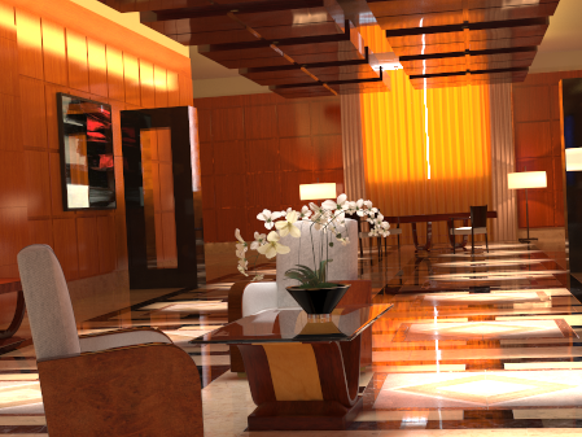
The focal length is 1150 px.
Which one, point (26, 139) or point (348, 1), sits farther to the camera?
point (348, 1)

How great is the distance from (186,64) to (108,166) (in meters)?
5.45

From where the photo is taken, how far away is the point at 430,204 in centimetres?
2668

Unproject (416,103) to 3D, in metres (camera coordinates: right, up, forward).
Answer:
(2.88, 2.65, 26.68)

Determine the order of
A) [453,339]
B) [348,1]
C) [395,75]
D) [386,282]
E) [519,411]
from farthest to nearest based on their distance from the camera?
[395,75], [348,1], [386,282], [453,339], [519,411]

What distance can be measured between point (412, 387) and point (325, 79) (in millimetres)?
14690

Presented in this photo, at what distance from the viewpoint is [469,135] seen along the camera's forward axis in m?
26.5

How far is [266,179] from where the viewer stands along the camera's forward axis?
27337mm

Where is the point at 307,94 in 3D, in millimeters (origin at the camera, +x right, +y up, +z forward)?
(331, 2508, 23301)

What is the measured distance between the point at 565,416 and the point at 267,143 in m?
22.1

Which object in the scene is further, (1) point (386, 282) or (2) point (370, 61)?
(2) point (370, 61)

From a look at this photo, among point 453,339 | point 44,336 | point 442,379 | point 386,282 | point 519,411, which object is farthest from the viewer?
point 386,282

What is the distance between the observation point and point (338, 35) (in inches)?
628

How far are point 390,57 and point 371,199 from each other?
3.38 metres

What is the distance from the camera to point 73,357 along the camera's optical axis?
3942mm

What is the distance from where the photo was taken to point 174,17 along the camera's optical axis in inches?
526

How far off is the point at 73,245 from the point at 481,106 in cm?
1436

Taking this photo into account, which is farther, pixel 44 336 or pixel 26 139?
pixel 26 139

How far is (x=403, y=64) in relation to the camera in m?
19.1

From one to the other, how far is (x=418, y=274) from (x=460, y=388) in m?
9.86

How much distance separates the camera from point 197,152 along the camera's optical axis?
635 inches

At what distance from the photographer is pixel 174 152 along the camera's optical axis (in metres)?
15.8

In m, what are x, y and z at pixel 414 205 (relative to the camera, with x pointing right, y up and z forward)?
(2.84, 0.29, 26.77)
